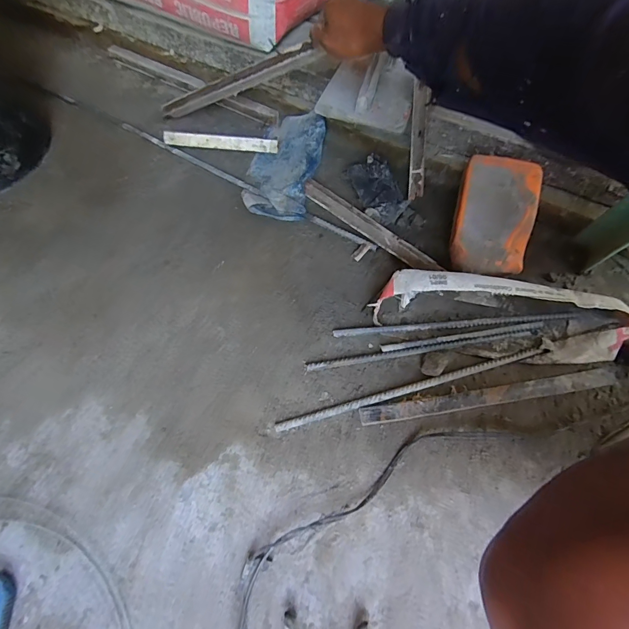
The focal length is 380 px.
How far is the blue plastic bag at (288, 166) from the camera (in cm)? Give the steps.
Opposite edges: (313, 111), (282, 220)
Actual size: about 20.2 cm
Size in pixels = sqrt((313 - 282)^2 + (220 - 111)^2) = 113 px
Distance from the camera = focal length * actual size / size in pixels = 380 * 20.2 / 113 = 67.9 cm
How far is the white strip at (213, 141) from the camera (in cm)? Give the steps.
Opposite edges: (163, 138), (277, 147)
Actual size: about 21.4 cm
Size in pixels = sqrt((277 - 163)^2 + (147 - 138)^2) = 114 px
Distance from the camera = focal length * actual size / size in pixels = 380 * 21.4 / 114 = 71.3 cm
